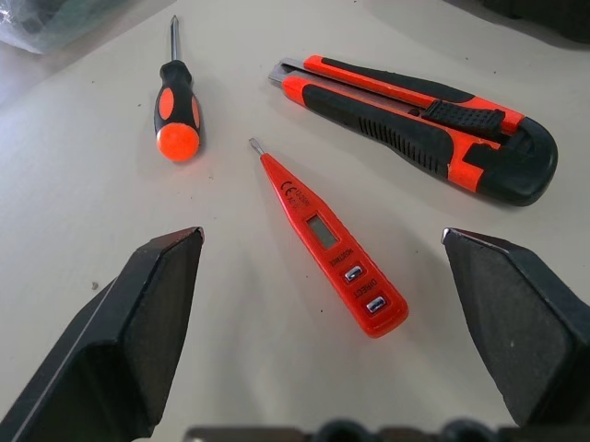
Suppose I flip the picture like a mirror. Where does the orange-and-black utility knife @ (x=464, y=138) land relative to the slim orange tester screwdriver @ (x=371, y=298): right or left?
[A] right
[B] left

B

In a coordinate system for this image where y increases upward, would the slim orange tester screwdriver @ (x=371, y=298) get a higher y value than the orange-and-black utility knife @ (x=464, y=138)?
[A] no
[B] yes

A

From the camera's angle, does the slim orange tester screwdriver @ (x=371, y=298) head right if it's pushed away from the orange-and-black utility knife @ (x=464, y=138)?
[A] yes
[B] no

B

